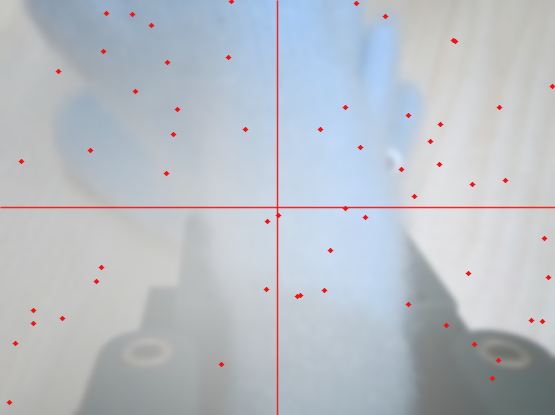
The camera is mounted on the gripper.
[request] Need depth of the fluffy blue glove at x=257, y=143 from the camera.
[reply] 3.1 in
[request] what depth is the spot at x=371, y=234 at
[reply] 3.2 in
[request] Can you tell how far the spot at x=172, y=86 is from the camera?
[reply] 3.4 in
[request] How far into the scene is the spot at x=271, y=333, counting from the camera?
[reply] 3.0 in
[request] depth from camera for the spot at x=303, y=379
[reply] 2.9 in
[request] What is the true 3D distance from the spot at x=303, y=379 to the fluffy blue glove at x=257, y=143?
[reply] 1.2 in
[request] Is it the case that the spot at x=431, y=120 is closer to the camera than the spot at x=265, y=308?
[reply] no
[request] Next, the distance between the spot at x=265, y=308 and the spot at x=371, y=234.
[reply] 0.7 in
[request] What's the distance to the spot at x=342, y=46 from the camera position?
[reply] 3.5 in
